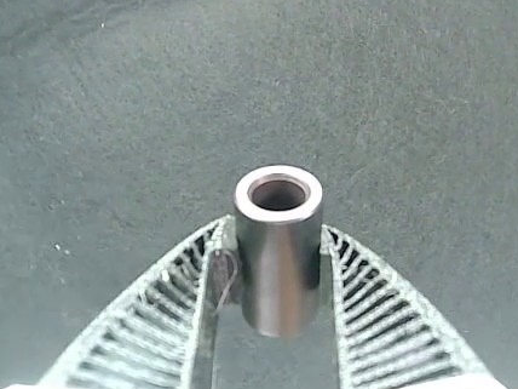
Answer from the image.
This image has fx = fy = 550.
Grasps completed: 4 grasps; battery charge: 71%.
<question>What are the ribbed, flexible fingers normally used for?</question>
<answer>They are normally used for gripping objects by bending to fit their shape.</answer>
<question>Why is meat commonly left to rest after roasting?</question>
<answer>Resting allows the juices to redistribute, so that the meat stays moist when carved.</answer>
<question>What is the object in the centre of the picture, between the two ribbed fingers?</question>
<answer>It is a hollow metal cylinder.</answer>
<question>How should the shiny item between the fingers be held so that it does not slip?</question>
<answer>Firmly, by its outer sides.</answer>
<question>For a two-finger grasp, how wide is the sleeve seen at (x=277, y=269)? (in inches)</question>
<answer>0.7 inches</answer>
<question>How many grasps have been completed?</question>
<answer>4 grasps.</answer>
